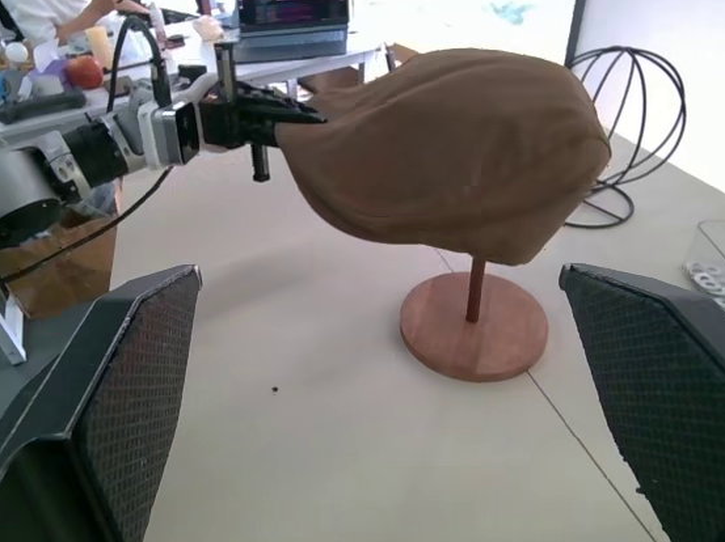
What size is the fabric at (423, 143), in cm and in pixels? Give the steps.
Real size ≈ 20.1 cm
Endpoints: (320, 125), (598, 174)
Size in pixels = sqrt((598 - 320)^2 + (174 - 125)^2) = 282 px
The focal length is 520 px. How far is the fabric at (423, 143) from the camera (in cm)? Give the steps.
Depth = focal length * real size / size in pixels = 520 * 20.1 / 282 = 37.1 cm
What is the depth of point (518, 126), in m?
0.346
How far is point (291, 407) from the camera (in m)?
0.466
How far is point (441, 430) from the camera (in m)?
0.437
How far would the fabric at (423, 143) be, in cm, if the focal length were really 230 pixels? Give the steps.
Depth = focal length * real size / size in pixels = 230 * 20.1 / 282 = 16.4 cm
